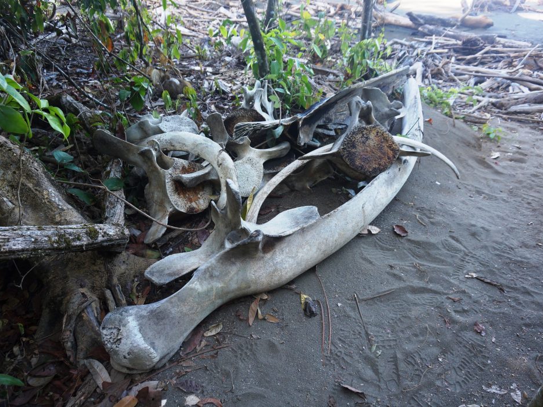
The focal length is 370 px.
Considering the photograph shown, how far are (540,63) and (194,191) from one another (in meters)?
7.45

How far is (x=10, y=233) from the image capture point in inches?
60.6

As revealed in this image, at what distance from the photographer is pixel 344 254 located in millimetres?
2584

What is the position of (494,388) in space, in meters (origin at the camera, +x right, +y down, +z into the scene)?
(1.11, 0.93, 1.84)

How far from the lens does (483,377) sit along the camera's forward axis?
188 centimetres

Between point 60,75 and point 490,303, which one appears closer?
point 490,303

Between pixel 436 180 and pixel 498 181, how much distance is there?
0.63 m

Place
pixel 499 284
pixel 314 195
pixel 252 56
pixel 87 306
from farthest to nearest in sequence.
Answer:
pixel 252 56 → pixel 314 195 → pixel 499 284 → pixel 87 306

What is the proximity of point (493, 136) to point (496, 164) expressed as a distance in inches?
29.3

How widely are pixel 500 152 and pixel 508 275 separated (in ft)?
7.57

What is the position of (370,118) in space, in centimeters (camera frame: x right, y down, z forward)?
(87, -75, 324)

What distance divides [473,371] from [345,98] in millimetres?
2504

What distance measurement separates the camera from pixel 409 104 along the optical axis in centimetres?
413

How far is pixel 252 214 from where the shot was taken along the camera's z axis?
8.45 ft

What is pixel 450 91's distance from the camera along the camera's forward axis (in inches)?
224

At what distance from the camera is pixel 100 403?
1.70 meters

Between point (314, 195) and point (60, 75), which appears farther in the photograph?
point (60, 75)

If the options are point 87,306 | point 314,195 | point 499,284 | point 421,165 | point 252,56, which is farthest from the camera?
point 252,56

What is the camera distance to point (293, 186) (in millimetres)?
3211

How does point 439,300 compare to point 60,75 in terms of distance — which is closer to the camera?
point 439,300

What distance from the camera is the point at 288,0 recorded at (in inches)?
413

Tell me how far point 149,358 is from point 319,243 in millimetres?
1180

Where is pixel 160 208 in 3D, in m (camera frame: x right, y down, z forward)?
(-0.80, 0.04, 2.66)
